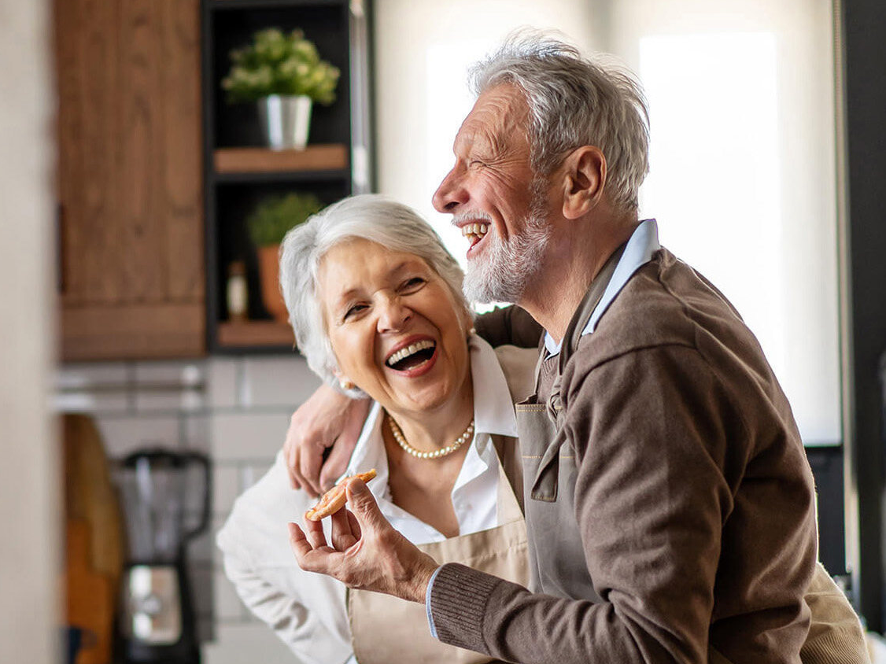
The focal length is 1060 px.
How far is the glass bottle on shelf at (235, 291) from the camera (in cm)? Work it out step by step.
Opposite edges: (237, 260), (237, 321)
Actual size ≈ 17.7 cm
Size in pixels = 321 - 260 = 61 px
Depth = focal length * actual size / size in pixels = 1060 * 17.7 / 61 = 307.6 cm
